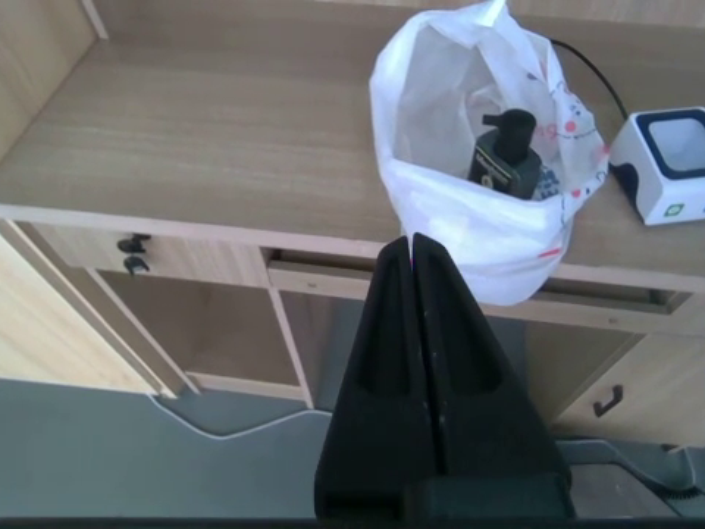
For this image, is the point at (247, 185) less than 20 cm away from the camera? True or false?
False.
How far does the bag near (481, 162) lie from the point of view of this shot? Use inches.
18.9 in.
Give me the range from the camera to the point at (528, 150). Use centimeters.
45.2 cm.
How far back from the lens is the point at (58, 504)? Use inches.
41.2 in.
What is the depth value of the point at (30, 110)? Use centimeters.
64.0 cm.
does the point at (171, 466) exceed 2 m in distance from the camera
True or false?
False.
